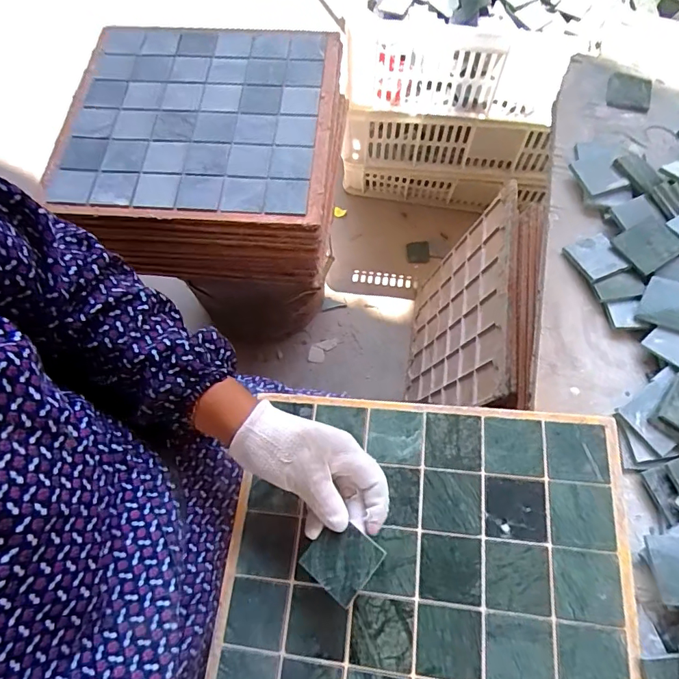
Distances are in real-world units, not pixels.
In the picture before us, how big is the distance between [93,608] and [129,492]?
3.31 inches

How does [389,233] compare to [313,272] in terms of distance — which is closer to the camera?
[313,272]

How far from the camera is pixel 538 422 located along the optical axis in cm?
42.8

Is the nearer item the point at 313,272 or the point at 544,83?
the point at 313,272

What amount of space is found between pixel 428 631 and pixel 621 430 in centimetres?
24.1

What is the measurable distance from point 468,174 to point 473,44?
29.9cm

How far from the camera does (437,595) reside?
38.1 centimetres

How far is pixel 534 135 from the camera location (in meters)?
0.845

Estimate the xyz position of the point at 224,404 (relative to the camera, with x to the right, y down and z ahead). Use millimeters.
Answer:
(-88, 50, 361)

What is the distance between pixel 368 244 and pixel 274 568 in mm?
787

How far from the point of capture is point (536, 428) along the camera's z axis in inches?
16.80

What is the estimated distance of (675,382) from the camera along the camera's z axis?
41.9 cm

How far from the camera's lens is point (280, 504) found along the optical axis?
43.0cm

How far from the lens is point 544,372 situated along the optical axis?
453mm

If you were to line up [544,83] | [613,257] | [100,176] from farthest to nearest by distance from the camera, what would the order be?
[544,83] > [100,176] > [613,257]

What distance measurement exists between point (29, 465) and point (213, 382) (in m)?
0.140

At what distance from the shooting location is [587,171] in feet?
1.703

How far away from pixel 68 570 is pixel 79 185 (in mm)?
444

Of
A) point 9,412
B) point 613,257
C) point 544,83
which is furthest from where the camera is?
point 544,83

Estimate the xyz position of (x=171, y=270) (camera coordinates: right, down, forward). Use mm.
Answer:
(-225, -92, 627)

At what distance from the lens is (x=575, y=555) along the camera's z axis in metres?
0.380

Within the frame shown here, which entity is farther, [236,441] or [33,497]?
[236,441]

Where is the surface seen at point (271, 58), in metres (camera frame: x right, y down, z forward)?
(-0.089, -0.368, 0.613)
